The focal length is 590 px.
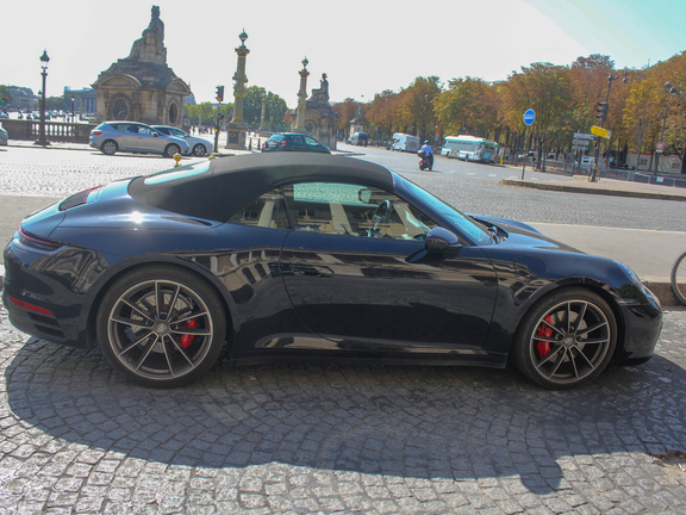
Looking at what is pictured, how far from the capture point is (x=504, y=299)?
11.7 ft

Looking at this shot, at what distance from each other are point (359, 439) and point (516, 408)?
3.52 feet

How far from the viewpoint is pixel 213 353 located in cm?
338

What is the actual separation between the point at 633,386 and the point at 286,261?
2.50 m

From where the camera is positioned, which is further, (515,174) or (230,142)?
(230,142)

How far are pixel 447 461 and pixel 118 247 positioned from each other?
2.07 m

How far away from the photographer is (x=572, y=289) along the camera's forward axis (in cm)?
370

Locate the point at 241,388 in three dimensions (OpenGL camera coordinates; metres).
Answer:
(-0.60, -0.77, -3.49)

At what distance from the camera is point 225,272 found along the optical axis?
3.30 meters

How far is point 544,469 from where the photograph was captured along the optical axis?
2.87m

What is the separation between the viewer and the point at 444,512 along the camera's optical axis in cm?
247

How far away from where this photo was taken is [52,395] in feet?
10.5

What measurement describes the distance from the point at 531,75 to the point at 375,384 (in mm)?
51664

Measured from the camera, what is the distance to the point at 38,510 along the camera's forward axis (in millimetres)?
2250

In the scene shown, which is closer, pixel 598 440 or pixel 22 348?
pixel 598 440

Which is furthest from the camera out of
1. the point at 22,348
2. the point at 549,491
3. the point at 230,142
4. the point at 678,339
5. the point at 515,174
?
the point at 230,142

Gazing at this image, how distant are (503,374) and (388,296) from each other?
1156 millimetres

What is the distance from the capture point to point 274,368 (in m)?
3.81

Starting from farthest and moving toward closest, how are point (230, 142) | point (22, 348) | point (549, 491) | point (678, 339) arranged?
1. point (230, 142)
2. point (678, 339)
3. point (22, 348)
4. point (549, 491)

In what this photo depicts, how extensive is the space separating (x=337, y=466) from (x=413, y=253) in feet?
4.31

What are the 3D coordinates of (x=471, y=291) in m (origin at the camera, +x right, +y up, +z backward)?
(0.76, -0.20, -3.51)

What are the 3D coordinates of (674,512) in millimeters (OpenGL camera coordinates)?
(1459, -1119, -2629)
